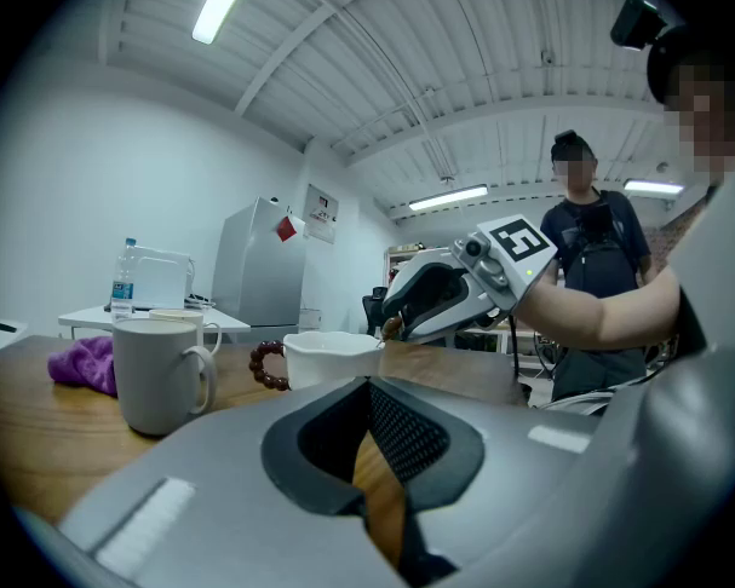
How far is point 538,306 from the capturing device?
117 mm

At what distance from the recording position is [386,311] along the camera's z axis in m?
0.197

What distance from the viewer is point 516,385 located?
1.128ft

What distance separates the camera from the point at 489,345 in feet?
6.499

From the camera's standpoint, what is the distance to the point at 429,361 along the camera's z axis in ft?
1.868

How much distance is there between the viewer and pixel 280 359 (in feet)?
1.573

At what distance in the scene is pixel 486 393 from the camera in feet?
1.067
